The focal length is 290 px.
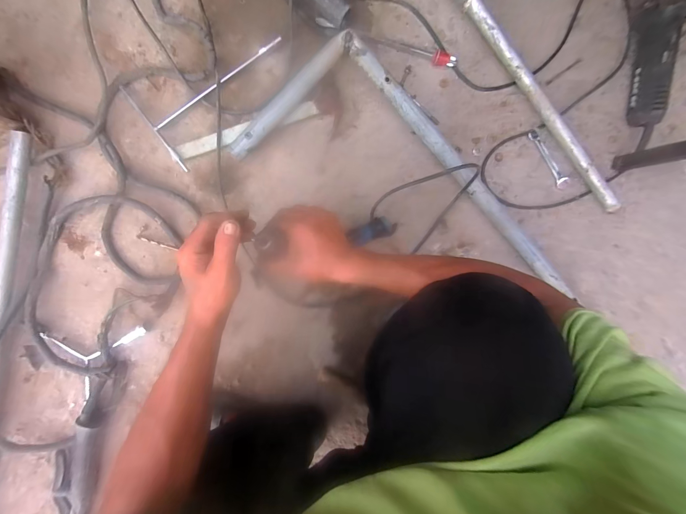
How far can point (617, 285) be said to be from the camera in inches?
26.07

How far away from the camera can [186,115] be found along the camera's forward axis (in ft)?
1.792

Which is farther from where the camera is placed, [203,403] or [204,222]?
[203,403]

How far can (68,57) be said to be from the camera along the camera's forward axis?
527mm

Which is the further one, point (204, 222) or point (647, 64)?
point (647, 64)

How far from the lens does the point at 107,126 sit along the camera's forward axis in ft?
1.753

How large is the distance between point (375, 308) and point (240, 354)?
0.299 meters

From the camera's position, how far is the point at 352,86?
22.24 inches

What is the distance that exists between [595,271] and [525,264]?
0.616ft

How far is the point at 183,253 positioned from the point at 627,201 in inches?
34.43

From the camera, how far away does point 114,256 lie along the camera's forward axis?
567 millimetres

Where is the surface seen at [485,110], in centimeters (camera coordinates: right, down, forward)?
(29.4, -30.3, 60.5)

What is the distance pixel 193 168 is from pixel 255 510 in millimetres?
658

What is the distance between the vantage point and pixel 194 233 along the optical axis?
1.081 feet

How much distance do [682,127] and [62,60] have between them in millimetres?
1248

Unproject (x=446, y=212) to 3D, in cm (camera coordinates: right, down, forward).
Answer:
(21.3, -9.2, 60.3)

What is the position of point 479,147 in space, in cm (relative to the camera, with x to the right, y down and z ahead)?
(28.3, -22.8, 60.8)

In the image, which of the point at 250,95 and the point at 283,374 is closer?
the point at 250,95

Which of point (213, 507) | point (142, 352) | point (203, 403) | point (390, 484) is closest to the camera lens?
point (390, 484)

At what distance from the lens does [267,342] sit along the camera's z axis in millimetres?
622

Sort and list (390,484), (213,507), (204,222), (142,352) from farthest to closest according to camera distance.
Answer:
(142,352), (213,507), (204,222), (390,484)

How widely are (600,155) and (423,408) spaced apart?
0.667m

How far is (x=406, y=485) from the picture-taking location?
249 mm
